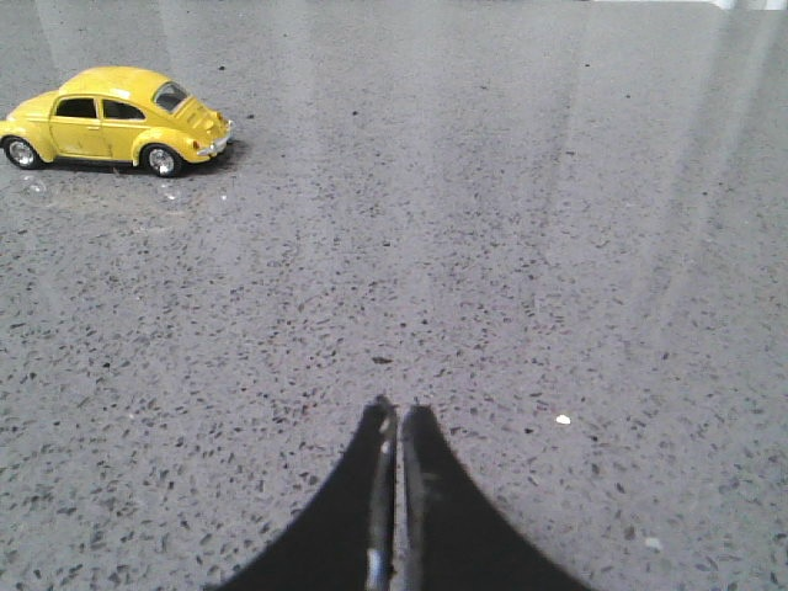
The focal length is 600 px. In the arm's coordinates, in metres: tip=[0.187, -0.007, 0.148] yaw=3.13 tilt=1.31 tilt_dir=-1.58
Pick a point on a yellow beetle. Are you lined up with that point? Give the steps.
Yellow beetle: at (115, 120)
Spot straight below the gripper: (405, 557)
Gap right in the picture ≈ -0.126 m
Gap up in the picture ≈ 0.198 m
Picture right, in the arm's axes = (cos(yaw), sin(yaw)) = (cos(3.13), sin(3.13)) = (-1.000, 0.012)
Picture up, in the arm's axes = (-sin(yaw), cos(yaw)) = (-0.012, -1.000)
Move = gap right × picture right + gap up × picture up = -0.126 × (-1.000, 0.012) + 0.198 × (-0.012, -1.000) = (0.124, -0.200) m
Target = tip + move = (0.187, -0.007) + (0.124, -0.200) = (0.311, -0.207) m
Distance to move = √(0.124² + (-0.200)²) = 0.235 m
Lined up (within 0.02 m)? 0.235 ≥ 0.02, so no
